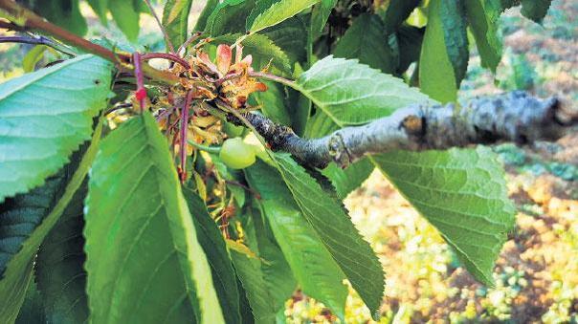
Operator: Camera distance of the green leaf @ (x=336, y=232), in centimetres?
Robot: Close to 28.0 centimetres.
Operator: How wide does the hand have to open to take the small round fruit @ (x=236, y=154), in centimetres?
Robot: 1.2 centimetres or so.
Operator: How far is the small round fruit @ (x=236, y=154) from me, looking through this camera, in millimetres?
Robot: It's about 288 millimetres away.
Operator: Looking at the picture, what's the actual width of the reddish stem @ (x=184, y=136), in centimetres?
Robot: Approximately 0.2 centimetres.
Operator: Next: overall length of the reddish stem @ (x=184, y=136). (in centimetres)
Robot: I'd say 2.8 centimetres.
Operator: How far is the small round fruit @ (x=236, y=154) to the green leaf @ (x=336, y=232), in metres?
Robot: approx 0.042 metres
